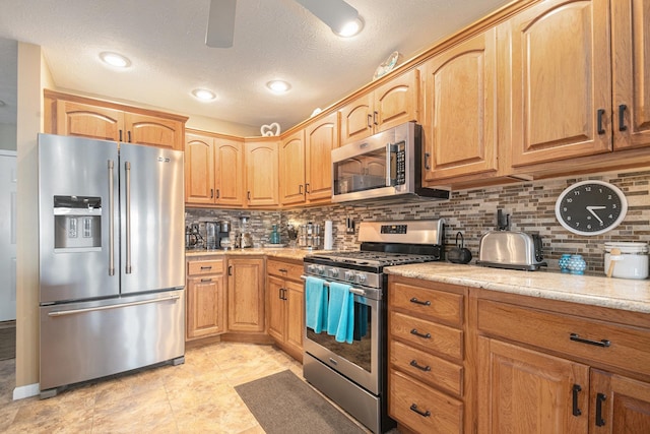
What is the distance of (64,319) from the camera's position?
6.97 ft

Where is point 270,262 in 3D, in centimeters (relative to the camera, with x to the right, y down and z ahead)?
(-52, 44, 292)

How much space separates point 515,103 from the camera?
1497 mm

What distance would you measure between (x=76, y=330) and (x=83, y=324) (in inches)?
2.1

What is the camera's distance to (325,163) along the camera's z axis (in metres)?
2.79

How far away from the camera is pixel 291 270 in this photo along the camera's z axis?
2.60 meters

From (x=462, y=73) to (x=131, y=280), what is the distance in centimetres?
269

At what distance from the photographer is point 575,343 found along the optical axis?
1032 millimetres

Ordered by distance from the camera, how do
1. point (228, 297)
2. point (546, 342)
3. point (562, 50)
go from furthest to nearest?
point (228, 297), point (562, 50), point (546, 342)

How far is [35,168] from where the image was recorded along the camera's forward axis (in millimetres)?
2178

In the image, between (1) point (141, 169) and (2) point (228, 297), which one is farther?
(2) point (228, 297)

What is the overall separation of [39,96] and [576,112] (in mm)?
3290

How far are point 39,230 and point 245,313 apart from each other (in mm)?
1722

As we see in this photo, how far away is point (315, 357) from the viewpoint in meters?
2.20

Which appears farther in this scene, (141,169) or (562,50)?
(141,169)

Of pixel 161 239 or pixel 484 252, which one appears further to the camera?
pixel 161 239

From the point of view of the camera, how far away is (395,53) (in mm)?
2242

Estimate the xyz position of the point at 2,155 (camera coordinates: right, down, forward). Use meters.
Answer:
(-3.93, -0.75, 3.70)

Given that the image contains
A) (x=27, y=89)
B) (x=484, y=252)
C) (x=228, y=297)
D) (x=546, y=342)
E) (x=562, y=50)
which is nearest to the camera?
(x=546, y=342)

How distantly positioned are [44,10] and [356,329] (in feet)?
8.92

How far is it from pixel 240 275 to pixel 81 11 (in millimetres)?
2266

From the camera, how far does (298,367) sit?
8.24 feet

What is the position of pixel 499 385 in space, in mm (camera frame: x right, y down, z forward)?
(709, 686, 1235)
